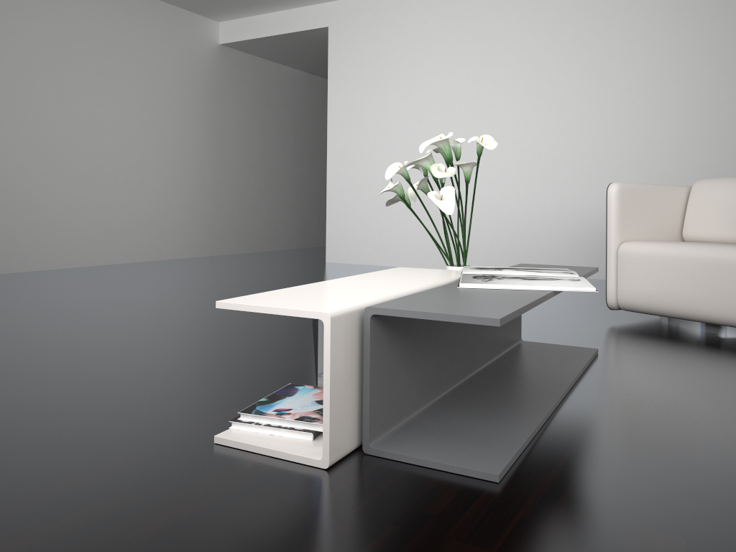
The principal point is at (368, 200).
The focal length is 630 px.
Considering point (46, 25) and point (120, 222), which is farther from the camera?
point (120, 222)

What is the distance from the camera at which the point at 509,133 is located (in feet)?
17.0

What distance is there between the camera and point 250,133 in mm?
7224

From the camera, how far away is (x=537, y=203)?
5.04 metres

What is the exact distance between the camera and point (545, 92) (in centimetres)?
503

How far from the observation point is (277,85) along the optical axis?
301 inches

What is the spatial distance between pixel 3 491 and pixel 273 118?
662cm

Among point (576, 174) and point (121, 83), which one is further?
point (121, 83)

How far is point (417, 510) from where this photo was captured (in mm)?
1101

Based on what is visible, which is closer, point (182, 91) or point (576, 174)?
point (576, 174)

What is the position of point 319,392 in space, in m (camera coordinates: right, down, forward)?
(-0.12, 0.49, 1.63)

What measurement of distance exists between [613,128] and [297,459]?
163 inches

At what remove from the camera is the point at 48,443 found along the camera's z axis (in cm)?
139

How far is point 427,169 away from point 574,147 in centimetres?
292

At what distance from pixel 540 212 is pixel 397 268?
10.2 feet

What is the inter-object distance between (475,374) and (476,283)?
0.40 metres

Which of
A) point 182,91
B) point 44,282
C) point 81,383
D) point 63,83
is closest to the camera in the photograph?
point 81,383

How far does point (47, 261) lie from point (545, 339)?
4.16m

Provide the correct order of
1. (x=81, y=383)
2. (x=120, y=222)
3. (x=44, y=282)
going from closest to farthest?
1. (x=81, y=383)
2. (x=44, y=282)
3. (x=120, y=222)

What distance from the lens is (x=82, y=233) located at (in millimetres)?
5367

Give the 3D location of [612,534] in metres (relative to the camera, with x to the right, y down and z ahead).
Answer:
(0.40, 0.54, 1.03)

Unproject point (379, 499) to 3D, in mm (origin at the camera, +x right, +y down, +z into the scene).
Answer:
(21, 540, 1144)

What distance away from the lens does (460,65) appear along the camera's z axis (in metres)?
5.39
